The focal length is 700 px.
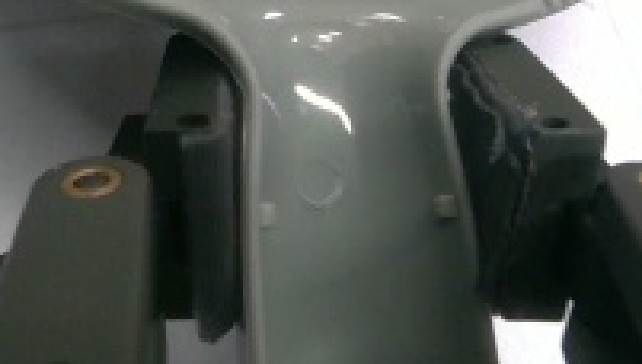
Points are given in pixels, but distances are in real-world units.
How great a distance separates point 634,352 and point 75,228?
0.182 feet

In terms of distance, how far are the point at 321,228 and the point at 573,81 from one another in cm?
10.0

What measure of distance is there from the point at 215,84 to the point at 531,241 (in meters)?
0.042

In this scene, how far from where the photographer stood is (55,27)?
0.127 metres

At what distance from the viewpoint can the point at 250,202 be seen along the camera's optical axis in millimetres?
84

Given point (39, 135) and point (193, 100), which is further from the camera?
point (39, 135)

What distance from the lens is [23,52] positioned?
0.124 metres

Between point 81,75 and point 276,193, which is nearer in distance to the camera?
point 276,193

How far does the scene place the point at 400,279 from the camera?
8.6 centimetres

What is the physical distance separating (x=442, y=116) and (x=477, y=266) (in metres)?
0.020

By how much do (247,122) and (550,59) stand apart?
0.100 meters

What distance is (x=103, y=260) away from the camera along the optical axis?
6.3 cm

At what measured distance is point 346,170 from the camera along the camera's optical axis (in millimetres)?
91

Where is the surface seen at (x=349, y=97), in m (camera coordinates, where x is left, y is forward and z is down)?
(-0.004, 0.094, -0.012)

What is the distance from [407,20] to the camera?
3.84 inches

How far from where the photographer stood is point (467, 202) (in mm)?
89

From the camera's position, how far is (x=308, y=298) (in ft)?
0.275

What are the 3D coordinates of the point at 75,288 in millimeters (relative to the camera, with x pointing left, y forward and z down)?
(21, 59, 9)

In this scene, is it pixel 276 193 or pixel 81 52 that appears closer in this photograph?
pixel 276 193

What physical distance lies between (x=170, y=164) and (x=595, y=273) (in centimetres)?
4.8

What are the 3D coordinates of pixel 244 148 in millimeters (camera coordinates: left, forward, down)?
(10, 86, -4)
